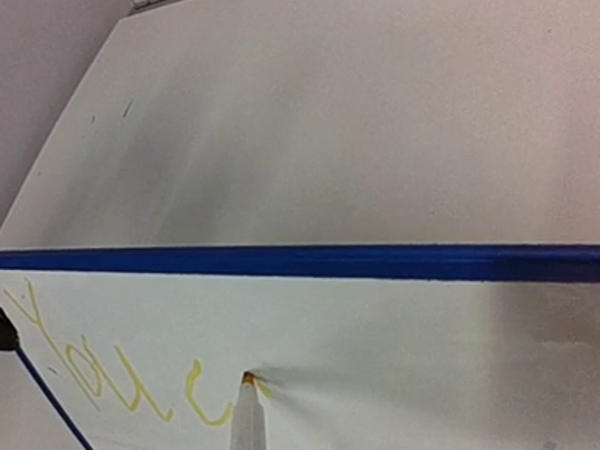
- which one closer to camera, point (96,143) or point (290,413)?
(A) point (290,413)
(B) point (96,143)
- (A) point (290,413)
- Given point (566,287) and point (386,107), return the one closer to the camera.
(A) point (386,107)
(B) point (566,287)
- (B) point (566,287)
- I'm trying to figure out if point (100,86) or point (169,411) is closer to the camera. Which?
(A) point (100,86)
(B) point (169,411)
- (B) point (169,411)
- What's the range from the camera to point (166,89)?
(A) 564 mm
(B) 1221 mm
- (A) 564 mm
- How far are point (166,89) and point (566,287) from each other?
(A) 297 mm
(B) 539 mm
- (B) 539 mm
